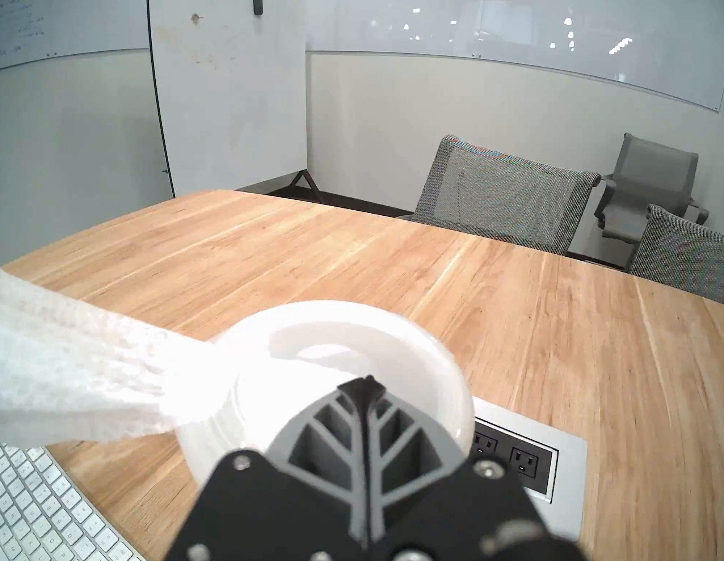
point (537, 174) / the silver outlet plate at (531, 451) distance (millimeters): 716
lens-to-point (340, 254) distance (millimeters): 689
the silver outlet plate at (531, 451) camera range (millimeters): 329
viewer distance to point (537, 174) (millimeters): 837
camera range to point (346, 147) (millimeters): 2829
